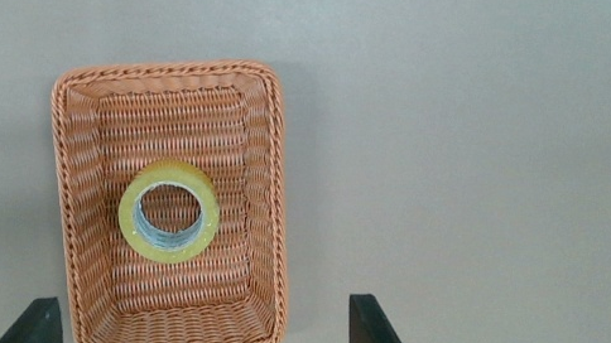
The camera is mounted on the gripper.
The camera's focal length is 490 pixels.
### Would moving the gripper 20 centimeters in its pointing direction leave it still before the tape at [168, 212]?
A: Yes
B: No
A

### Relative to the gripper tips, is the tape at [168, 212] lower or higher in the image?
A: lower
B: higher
B

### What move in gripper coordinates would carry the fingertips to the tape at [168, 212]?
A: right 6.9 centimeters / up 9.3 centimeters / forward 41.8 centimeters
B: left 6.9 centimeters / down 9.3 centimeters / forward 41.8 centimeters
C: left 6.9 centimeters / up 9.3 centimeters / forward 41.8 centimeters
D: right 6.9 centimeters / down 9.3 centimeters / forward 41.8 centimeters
B

